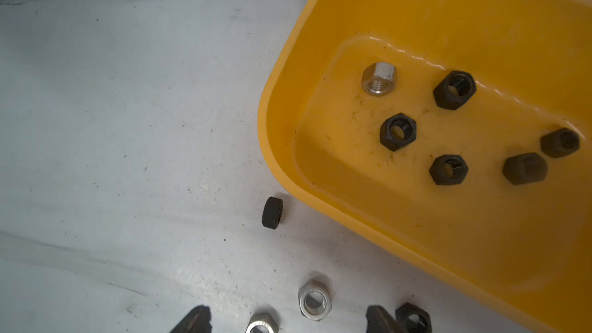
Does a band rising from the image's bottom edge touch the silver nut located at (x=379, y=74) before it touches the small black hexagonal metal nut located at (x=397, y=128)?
no

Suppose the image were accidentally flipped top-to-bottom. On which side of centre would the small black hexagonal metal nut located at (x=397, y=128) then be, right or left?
right

